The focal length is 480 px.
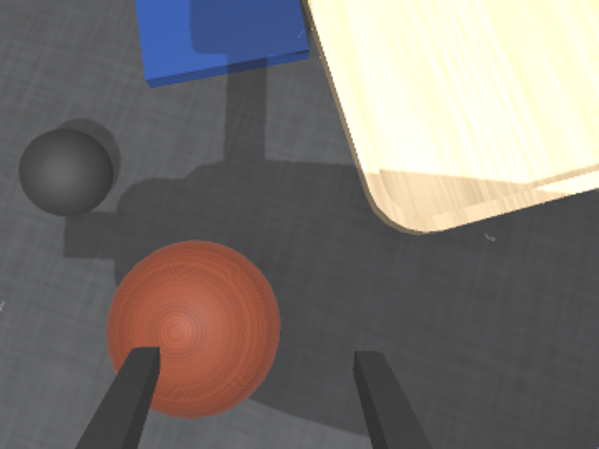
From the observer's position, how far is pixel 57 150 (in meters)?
0.19

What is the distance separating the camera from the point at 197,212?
226 mm

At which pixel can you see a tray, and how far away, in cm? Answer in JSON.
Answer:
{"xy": [485, 45], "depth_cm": 23.9}

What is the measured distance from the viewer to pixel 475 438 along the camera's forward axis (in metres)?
0.22

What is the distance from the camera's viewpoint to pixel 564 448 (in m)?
0.22

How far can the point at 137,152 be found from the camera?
0.751 ft

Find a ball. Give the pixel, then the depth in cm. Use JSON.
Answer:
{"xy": [197, 326], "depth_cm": 15.4}

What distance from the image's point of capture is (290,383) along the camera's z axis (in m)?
0.22
